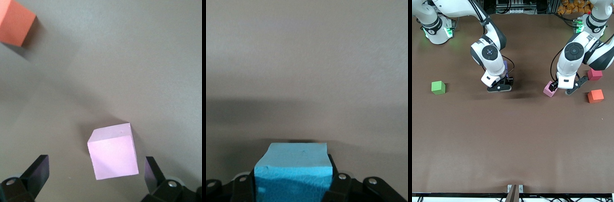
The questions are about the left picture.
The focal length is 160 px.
Q1. Where along the depth axis is the surface at column 88, row 83, counting from the camera?
A1. 0.276 meters.

Q2. What's farther from the viewpoint: the pink block at column 113, row 151 or the surface at column 166, row 179?
A2. The pink block at column 113, row 151.

Q3. Could you estimate how far the surface at column 29, row 73 is from the camera?
A3. 0.289 meters.

Q4. What's the z-distance of the surface at column 40, row 121 from the camera?
A4. 0.301 meters.

Q5. What's the camera's distance to the surface at column 48, row 139?
A5. 0.304 meters.

Q6. What's the camera's distance to the surface at column 63, row 83?
A6. 0.283 meters.

